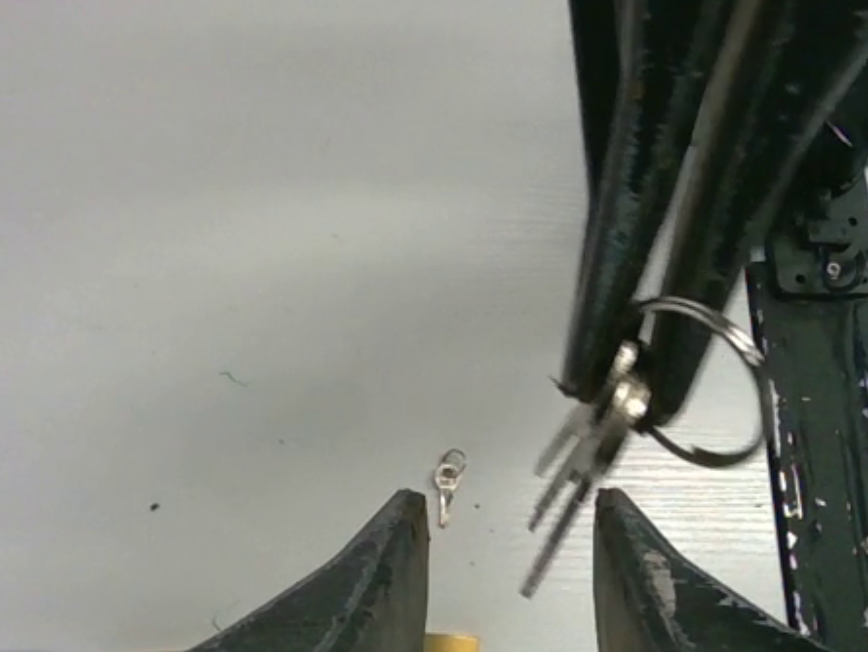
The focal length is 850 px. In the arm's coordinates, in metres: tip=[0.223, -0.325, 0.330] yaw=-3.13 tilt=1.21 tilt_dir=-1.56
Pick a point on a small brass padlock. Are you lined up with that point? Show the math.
Small brass padlock: pixel (447, 649)
Spot straight below the gripper: (501, 625)
Offset right in the image ≈ -0.028 m
Offset up in the image ≈ -0.013 m
Image right, in the arm's axes = (cos(yaw), sin(yaw)) = (cos(-3.13), sin(-3.13)) = (-1.000, -0.012)
Image up, in the arm's axes = (-sin(yaw), cos(yaw)) = (0.012, -1.000)
Move = offset right × image right + offset up × image up = -0.028 × (-1.000, -0.012) + (-0.013) × (0.012, -1.000) = (0.028, 0.013) m
Target = tip + move = (0.223, -0.325) + (0.028, 0.013) = (0.251, -0.312) m
Length of the move = √(0.028² + 0.013²) = 0.031 m
Lined up (within 0.02 m)? 0.031 ≥ 0.02, so no
